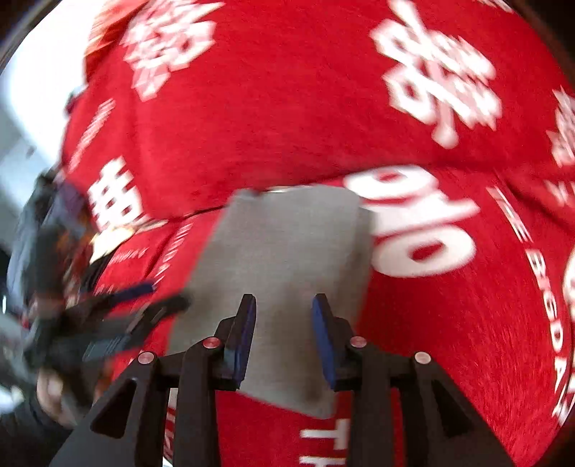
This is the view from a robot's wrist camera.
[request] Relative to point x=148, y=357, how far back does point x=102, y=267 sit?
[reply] Around 51.3 centimeters
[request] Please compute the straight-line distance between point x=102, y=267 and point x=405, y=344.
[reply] Around 84.6 centimeters
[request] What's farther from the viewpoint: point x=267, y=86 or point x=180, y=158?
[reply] Point x=180, y=158
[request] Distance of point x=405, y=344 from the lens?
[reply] Around 14.7 centimeters
